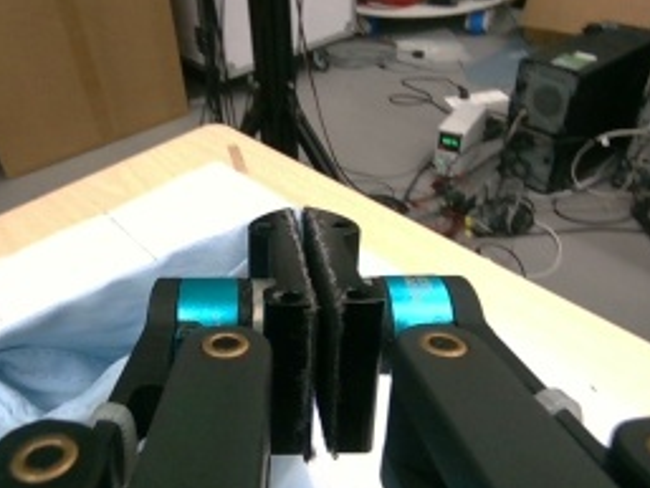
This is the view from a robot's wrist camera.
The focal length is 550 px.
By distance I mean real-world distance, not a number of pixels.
**Question:** Now find how far point (481, 158) is from point (287, 125). Answer in a sentence.
**Answer:** A string stretched from point (287, 125) to point (481, 158) would measure 2.0 ft.

**Question:** How far into the scene is point (287, 125), counting from the camera? Answer in a sentence.
**Answer:** Point (287, 125) is at a depth of 5.0 ft.

**Question:** depth of point (585, 135)
Answer in a sentence.
**Answer:** Point (585, 135) is at a depth of 5.2 ft.

**Question:** How far away from the viewer does point (588, 127) sit? Answer in a sentence.
**Answer:** The distance from the camera to point (588, 127) is 5.2 ft.

**Question:** Give me the direct distance from point (588, 127) to point (631, 122). Answer in a sentence.
**Answer:** From point (588, 127) to point (631, 122) it is 0.6 ft.

**Question:** Depth reading at point (461, 236)? Answer in a sentence.
**Answer:** The camera sees point (461, 236) at a depth of 5.0 ft.

**Question:** What's the depth to point (481, 158)? Answer in a sentence.
**Answer:** The z-distance from the camera to point (481, 158) is 5.7 ft.

